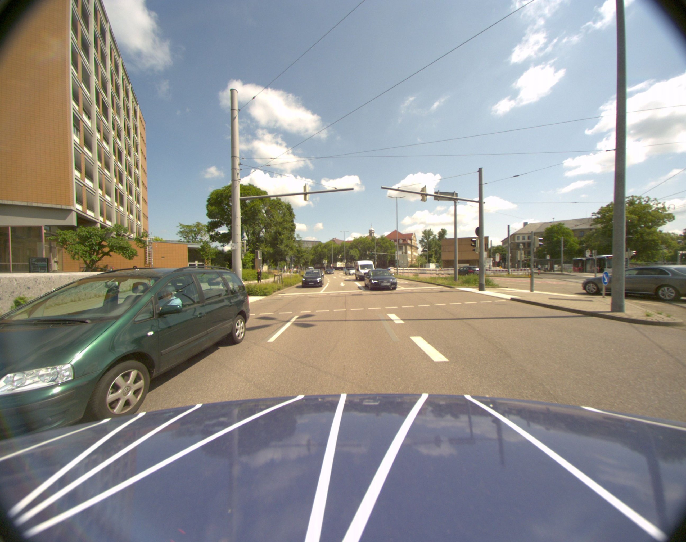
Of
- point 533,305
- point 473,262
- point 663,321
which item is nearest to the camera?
point 663,321

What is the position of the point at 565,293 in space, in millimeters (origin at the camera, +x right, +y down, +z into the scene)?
(12865, 1154, 14023)

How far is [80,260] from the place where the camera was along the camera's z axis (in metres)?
22.6

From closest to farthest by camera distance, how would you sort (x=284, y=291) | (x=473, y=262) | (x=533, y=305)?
(x=533, y=305) → (x=284, y=291) → (x=473, y=262)

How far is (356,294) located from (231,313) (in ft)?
39.4

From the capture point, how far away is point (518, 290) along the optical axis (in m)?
16.5

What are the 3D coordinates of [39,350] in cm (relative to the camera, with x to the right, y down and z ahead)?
(-303, 77, 239)

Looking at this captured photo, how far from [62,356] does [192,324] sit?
1516 mm

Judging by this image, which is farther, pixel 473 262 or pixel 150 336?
pixel 473 262

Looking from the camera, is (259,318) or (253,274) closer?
(259,318)

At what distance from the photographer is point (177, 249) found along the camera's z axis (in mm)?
32070

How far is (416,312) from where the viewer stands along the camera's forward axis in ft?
30.5

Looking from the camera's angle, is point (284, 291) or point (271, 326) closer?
point (271, 326)

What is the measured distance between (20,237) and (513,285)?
1994 inches

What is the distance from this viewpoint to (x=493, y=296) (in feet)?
41.2

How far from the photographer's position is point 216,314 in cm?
455

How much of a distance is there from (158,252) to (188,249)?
3.20 metres

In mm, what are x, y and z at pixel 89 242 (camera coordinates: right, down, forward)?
(-24723, -3059, 23369)

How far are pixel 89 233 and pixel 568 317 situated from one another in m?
35.9

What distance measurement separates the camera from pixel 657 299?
10870 millimetres

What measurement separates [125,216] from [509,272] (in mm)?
61979

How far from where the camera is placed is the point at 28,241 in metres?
25.1

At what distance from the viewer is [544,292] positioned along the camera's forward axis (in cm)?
1469
